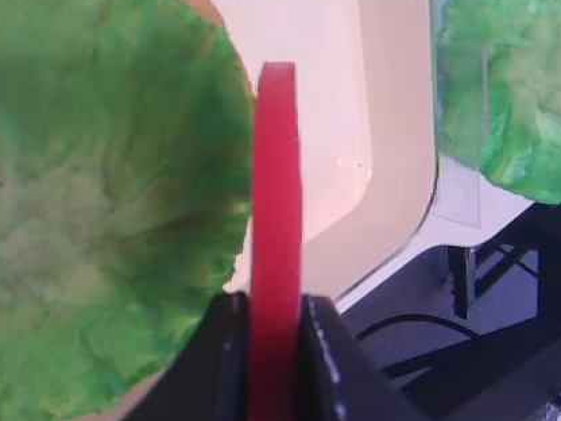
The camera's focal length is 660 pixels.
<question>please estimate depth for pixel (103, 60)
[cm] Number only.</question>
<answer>14.8</answer>
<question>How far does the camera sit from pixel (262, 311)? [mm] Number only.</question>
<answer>106</answer>
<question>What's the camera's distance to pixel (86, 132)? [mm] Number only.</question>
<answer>153</answer>
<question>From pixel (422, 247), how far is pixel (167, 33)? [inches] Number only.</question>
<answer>7.8</answer>
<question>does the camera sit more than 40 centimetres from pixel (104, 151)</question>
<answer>No.</answer>
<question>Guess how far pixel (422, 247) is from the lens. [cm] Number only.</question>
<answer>31.7</answer>
